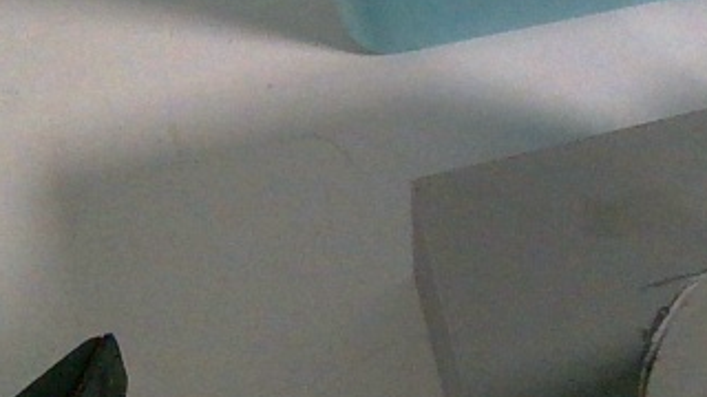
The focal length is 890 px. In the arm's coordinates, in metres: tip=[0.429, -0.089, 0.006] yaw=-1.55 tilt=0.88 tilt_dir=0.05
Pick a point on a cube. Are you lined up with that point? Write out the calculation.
Cube: pixel (562, 281)
Going straight down, the gripper lands at: (456, 356)
Gap right in the picture ~ 0.013 m
Gap up in the picture ~ 0.009 m
Picture right, in the arm's axes = (cos(yaw), sin(yaw)) = (cos(-1.55), sin(-1.55)) = (0.021, -1.000)
Picture up, in the arm's axes = (-sin(yaw), cos(yaw)) = (1.000, 0.021)
Move = gap right * picture right + gap up * picture up = 0.013 * (0.021, -1.000) + 0.009 * (1.000, 0.021) = (0.009, -0.013) m
New position = tip + move = (0.429, -0.089) + (0.009, -0.013) = (0.438, -0.102) m
Length of the move = sqrt(0.009**2 + (-0.013)**2) = 0.016 m
Lined up (within 0.02 m)? 0.016 < 0.02, so yes
